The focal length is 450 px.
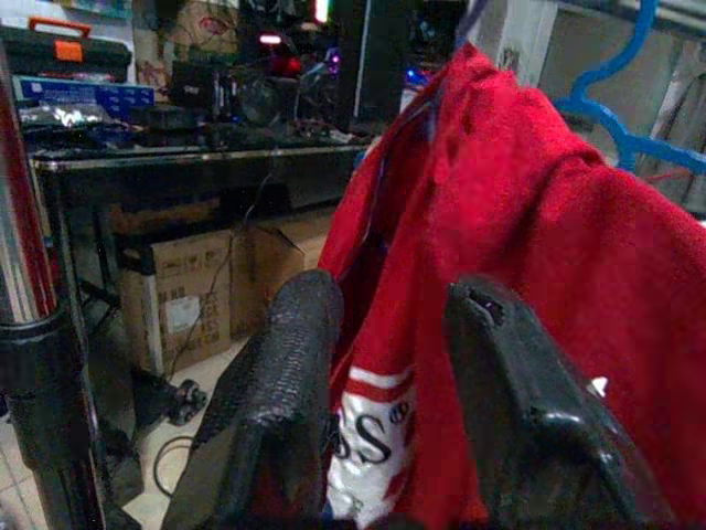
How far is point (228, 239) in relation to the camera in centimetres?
115.7

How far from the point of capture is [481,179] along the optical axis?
0.561 ft

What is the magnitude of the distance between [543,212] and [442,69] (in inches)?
3.78

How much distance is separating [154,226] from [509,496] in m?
1.114

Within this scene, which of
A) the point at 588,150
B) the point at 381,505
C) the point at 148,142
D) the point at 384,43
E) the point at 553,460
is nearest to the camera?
the point at 553,460

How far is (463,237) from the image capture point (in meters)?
0.169

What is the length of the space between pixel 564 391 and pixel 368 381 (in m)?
0.181

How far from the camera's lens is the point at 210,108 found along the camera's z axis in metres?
1.002

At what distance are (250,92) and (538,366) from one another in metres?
1.066

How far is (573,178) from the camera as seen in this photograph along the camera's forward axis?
0.499 ft

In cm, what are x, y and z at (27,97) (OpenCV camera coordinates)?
(-63.3, -32.2, 86.0)

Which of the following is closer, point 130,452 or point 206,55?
point 130,452

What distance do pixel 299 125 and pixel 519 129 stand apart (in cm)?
87.2

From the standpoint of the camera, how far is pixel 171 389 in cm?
103.5

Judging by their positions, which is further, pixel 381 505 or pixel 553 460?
pixel 381 505

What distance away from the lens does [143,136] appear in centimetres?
80.5

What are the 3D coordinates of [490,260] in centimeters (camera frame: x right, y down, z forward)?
(5.0, -0.2, 16.7)

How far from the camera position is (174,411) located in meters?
1.010

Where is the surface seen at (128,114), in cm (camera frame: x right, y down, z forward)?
(-46.1, -30.6, 90.7)

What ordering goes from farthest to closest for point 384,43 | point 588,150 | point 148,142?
point 384,43 → point 148,142 → point 588,150

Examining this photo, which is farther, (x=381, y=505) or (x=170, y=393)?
(x=170, y=393)

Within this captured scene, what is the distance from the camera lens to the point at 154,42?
1173mm

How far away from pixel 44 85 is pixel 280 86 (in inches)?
18.65
